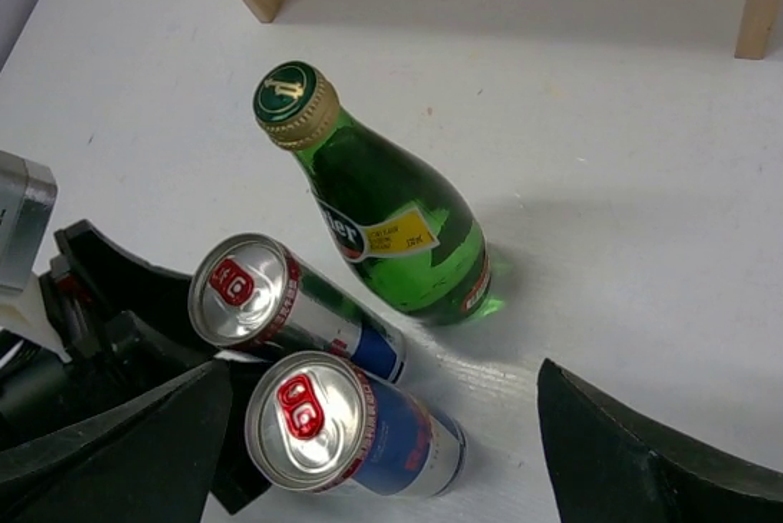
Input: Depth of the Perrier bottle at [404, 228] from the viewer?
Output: 23.9 centimetres.
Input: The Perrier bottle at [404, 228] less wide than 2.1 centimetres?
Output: No.
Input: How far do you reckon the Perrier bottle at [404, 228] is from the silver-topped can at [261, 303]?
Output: 6.7 centimetres.
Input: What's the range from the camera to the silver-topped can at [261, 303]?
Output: 23.3 centimetres.
